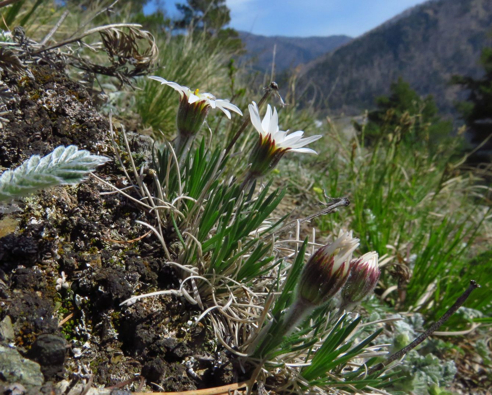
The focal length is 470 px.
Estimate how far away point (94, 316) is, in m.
0.161
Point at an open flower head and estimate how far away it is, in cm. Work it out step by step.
Position in the image: (196, 106)
Endpoints: (148, 77), (242, 114)
Size in the image = sqrt((242 - 148)^2 + (114 - 77)^2) = 101 px
Actual size ≈ 4.0 cm
Depth = focal length * actual size / size in the image = 470 * 4.0 / 101 = 18.6 cm
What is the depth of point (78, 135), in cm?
19.5
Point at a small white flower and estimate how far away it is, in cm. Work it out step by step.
Position in the image: (200, 97)
Endpoints: (148, 77), (242, 113)
Size in the image = sqrt((242 - 148)^2 + (113 - 77)^2) = 101 px
Actual size ≈ 4.0 cm
Depth = focal length * actual size / size in the image = 470 * 4.0 / 101 = 18.6 cm
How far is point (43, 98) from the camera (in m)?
0.193
